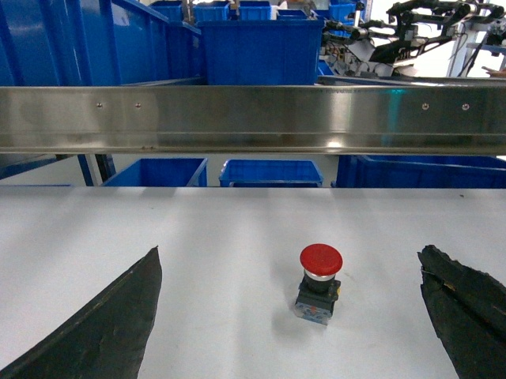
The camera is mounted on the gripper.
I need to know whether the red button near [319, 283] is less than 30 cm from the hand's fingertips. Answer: Yes
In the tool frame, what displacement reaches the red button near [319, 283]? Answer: Right 4.6 cm, down 14.3 cm, forward 13.2 cm
